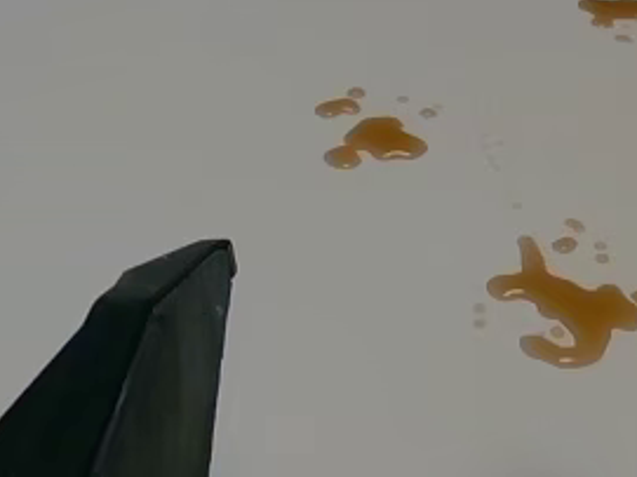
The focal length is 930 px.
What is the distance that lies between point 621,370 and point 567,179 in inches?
3.06

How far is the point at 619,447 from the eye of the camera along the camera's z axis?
0.202m

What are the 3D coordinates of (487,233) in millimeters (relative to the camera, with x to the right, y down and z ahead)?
(48, -1, 257)

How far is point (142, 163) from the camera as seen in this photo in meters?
0.275

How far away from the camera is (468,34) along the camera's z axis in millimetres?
345

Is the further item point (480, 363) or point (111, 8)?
point (111, 8)

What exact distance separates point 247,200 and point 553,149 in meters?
0.099

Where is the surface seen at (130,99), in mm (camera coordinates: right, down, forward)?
(-57, -43, 299)

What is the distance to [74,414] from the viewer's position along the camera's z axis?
87 millimetres

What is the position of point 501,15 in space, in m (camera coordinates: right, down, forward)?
(0.072, -0.088, 0.358)

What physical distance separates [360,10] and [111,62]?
0.318 ft

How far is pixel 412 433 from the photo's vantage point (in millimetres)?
204

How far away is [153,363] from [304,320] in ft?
0.437

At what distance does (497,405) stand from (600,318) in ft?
0.140

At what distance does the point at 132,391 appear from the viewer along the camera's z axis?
0.090 metres

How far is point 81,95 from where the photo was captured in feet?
0.984

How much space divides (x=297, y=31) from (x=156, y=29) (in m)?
0.049

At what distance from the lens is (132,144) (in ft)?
0.924

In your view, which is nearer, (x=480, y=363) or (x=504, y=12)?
(x=480, y=363)

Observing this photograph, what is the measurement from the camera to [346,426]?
0.673 ft
